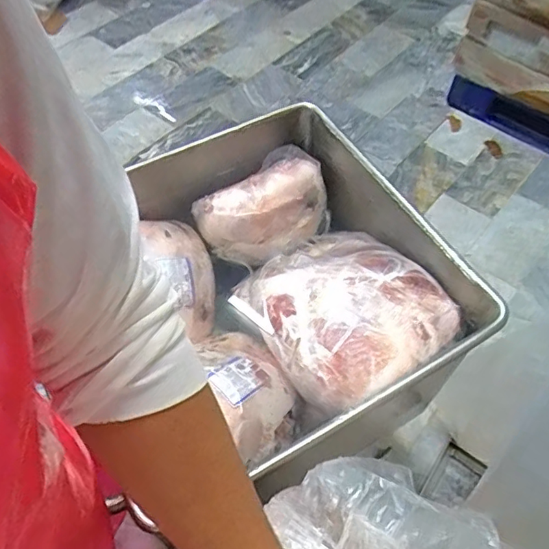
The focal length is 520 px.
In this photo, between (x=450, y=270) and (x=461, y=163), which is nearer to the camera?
(x=450, y=270)

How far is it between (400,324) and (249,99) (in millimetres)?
1559

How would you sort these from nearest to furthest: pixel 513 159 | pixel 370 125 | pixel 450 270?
1. pixel 450 270
2. pixel 513 159
3. pixel 370 125

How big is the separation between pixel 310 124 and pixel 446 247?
422 mm

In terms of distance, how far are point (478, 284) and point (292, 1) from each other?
2.221 metres

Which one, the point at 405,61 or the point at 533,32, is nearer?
the point at 533,32

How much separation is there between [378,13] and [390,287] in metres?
1.997

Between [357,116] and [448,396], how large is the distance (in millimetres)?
1332

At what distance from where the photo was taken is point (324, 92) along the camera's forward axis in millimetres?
2300

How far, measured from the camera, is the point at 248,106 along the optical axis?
2.164 metres

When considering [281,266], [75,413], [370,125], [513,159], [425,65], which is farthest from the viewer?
[425,65]

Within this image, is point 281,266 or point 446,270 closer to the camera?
point 446,270

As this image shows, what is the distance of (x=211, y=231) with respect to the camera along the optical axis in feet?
3.567

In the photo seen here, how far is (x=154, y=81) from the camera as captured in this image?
2235 millimetres

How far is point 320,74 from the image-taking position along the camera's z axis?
2.333m

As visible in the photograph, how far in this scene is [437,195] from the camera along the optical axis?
189.8 cm

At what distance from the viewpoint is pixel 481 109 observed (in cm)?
204.3

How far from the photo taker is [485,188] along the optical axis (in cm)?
187.9

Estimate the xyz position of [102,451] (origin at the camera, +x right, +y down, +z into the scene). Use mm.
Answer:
(-117, 120, 351)

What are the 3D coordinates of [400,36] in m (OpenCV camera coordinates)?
(0.559, -1.062, 2.299)

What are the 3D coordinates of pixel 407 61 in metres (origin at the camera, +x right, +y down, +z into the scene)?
(0.581, -0.933, 2.260)

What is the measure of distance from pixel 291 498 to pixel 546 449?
1.430 ft

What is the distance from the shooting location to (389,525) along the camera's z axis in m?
0.542
